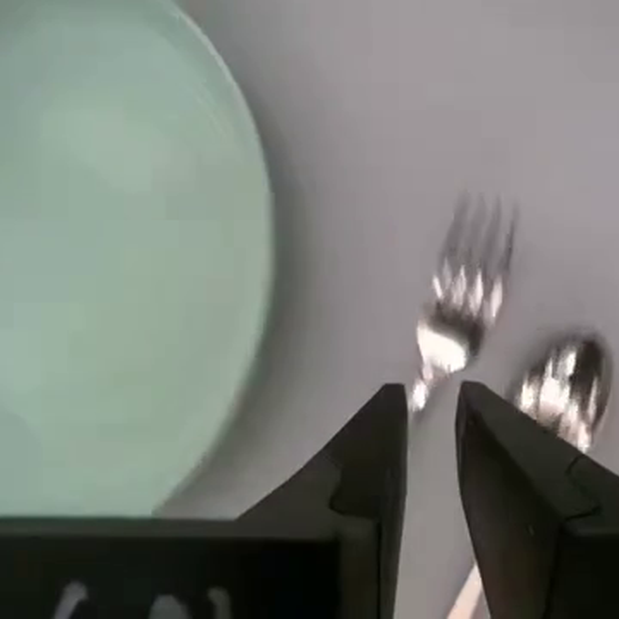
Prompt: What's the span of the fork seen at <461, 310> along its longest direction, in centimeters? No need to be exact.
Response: 7 centimeters.

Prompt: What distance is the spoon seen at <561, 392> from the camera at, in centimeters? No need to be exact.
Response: It's about 20 centimeters away.

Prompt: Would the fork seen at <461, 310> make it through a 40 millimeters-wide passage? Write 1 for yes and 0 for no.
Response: 1

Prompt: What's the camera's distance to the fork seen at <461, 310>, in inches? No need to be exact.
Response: I'd estimate 8 inches.

